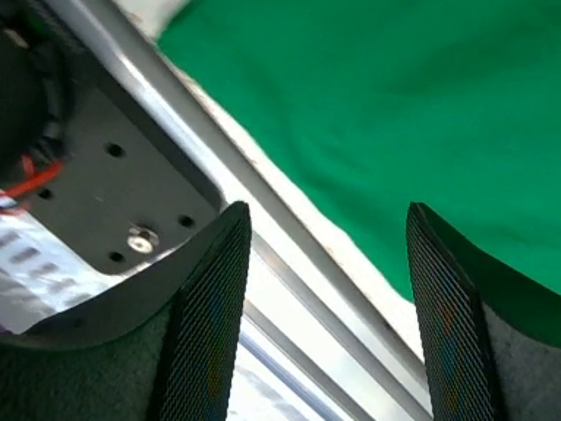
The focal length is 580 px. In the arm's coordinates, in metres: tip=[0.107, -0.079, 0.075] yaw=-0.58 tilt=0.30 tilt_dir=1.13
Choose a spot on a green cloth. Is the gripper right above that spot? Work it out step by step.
Green cloth: at (520, 15)
Going straight down, the gripper lands at: (334, 100)
Gap right in the picture ≈ 0.060 m
Gap up in the picture ≈ 0.033 m
Picture right, in the arm's axes = (cos(yaw), sin(yaw)) = (cos(-0.58), sin(-0.58)) = (0.836, -0.548)
Picture up, in the arm's axes = (-sin(yaw), cos(yaw)) = (0.548, 0.836)
Move = gap right × picture right + gap up × picture up = 0.060 × (0.836, -0.548) + 0.033 × (0.548, 0.836) = (0.068, -0.005) m
Goal = tip + move = (0.107, -0.079) + (0.068, -0.005) = (0.175, -0.084) m
Distance to move = √(0.068² + (-0.005)²) = 0.068 m
Lined up (within 0.02 m)? 0.068 ≥ 0.02, so no
